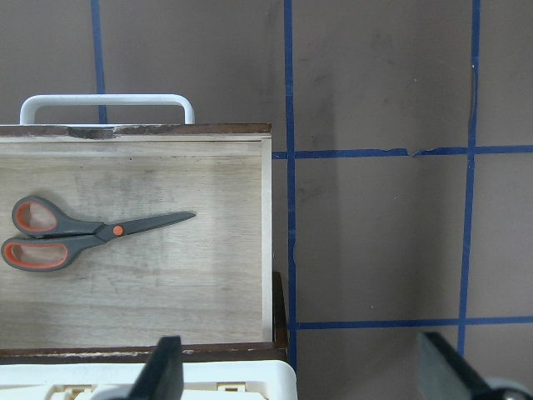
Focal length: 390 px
- offset from gripper axis to the white bar handle at (34, 103): left 0.237 meters, up 0.131 meters
- axial distance tip to the white bar handle at (34, 103): 0.222 meters
